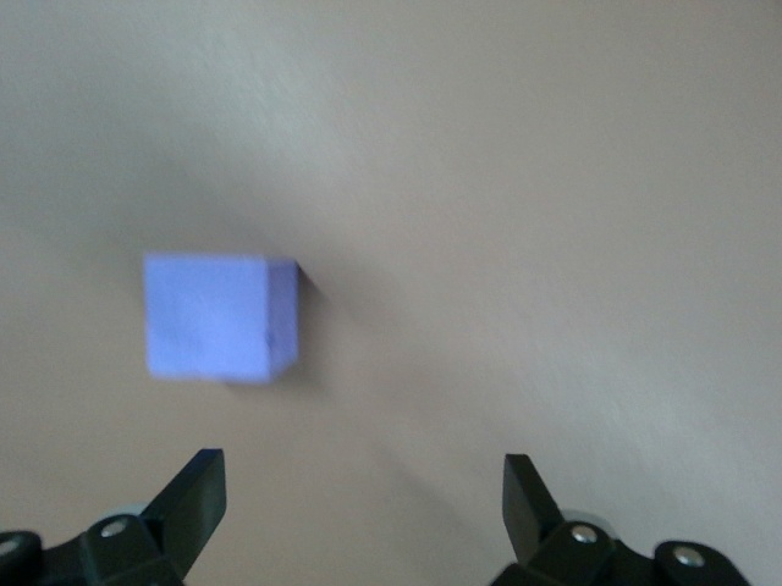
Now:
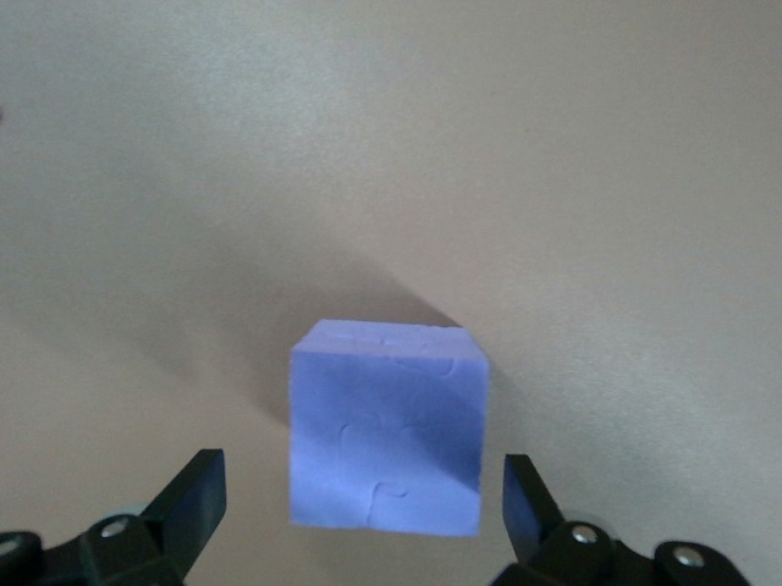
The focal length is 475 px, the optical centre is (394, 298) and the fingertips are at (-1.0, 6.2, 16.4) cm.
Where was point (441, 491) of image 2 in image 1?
[240, 343]
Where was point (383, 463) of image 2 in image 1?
[203, 328]
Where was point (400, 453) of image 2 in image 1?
[213, 321]
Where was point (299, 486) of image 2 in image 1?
[154, 349]
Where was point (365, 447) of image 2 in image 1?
[192, 319]
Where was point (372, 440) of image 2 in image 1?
[196, 314]
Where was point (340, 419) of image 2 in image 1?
[176, 304]
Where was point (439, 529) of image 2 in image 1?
[240, 368]
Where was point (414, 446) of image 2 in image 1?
[222, 316]
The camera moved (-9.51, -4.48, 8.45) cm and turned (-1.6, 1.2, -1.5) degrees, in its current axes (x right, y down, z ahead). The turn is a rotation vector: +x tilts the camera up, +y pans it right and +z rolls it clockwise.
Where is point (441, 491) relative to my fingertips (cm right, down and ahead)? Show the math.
Same point in image 1: (240, 343)
Lens distortion: small
With the camera's turn undone = (240, 343) rotated by (1.6, -1.2, 1.5) degrees = (228, 326)
Disparity in x = 228 - 441 = -213 px
Pixels from centre = 228 - 394 = -166 px
Depth = (focal length × move right - pixels from centre × move ahead) / disparity = (475 × (-9.51) - (-166) × 8.45) / (-213) = (-4517.25 - (-1402.7)) / (-213) = -3114.55 / (-213) = 14.6 cm
Right of the camera = (x - centre x) × depth / focal length = (441 - 394) × 14.6 / 475 = 1.4 cm
Down from the camera = (y - centre y) × depth / focal length = (491 - 298) × 14.6 / 475 = 5.9 cm
Offset = (right, down, depth) - fingertips = (1.4, 5.9, 14.6) - (-1.0, 6.2, 16.4) = (2.4, -0.3, -1.8) cm
Between the fingers? maybe
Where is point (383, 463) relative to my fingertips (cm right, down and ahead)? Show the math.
Same point in image 1: (203, 328)
Lens distortion: small
With the camera's turn undone = (203, 328) rotated by (1.6, -1.2, 1.5) degrees = (191, 310)
Disparity in x = 191 - 383 = -192 px
Pixels from centre = 191 - 394 = -203 px
Depth = (focal length × move right - pixels from centre × move ahead) / disparity = (475 × (-9.51) - (-203) × 8.45) / (-192) = (-4517.25 - (-1715.35)) / (-192) = -2801.9 / (-192) = 14.6 cm
Right of the camera = (x - centre x) × depth / focal length = (383 - 394) × 14.6 / 475 = -0.3 cm
Down from the camera = (y - centre y) × depth / focal length = (463 - 298) × 14.6 / 475 = 5.1 cm
Offset = (right, down, depth) - fingertips = (-0.3, 5.1, 14.6) - (-1.0, 6.2, 16.4) = (0.7, -1.1, -1.8) cm
Between the fingers? maybe
